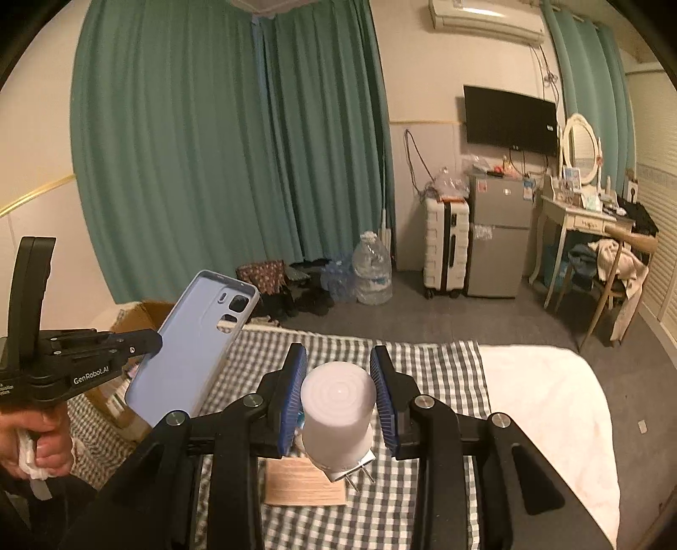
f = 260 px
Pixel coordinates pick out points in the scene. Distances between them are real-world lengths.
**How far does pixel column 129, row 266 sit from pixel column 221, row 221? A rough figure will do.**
approximately 697 mm

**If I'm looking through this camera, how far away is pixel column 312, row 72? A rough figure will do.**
approximately 1507 mm

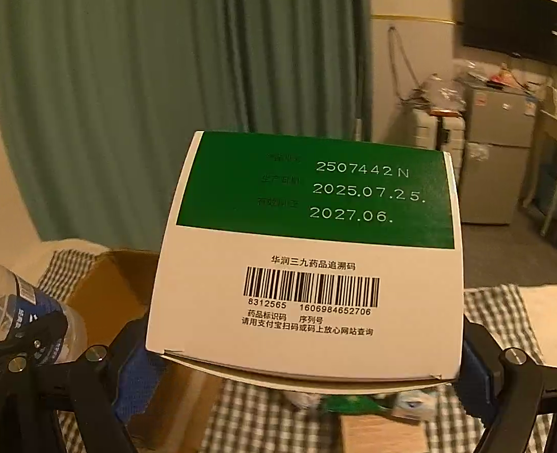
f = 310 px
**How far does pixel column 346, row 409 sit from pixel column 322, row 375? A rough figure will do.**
approximately 317 mm

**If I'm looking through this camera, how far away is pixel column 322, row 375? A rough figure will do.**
approximately 77 mm

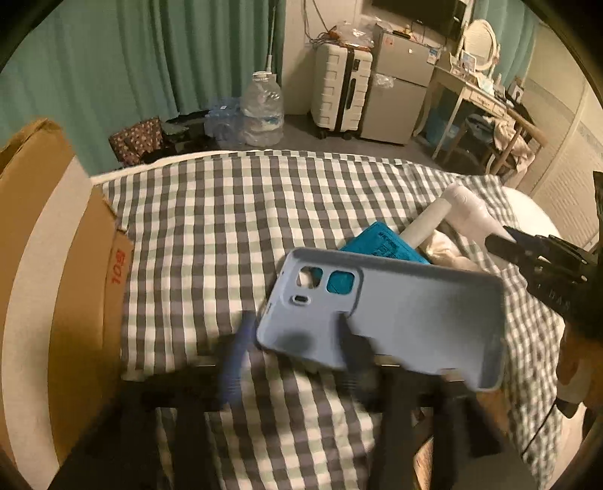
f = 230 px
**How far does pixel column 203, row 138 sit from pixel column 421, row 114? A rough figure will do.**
approximately 1633 mm

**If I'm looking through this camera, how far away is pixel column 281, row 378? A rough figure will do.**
approximately 136 mm

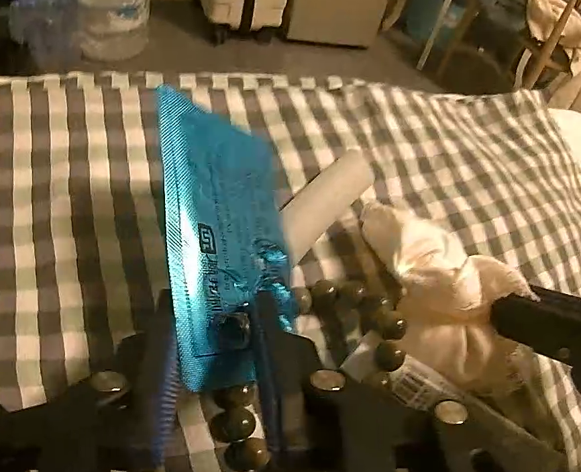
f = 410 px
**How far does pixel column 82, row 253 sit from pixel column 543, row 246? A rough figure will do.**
approximately 245 mm

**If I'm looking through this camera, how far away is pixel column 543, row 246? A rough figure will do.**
approximately 216 mm

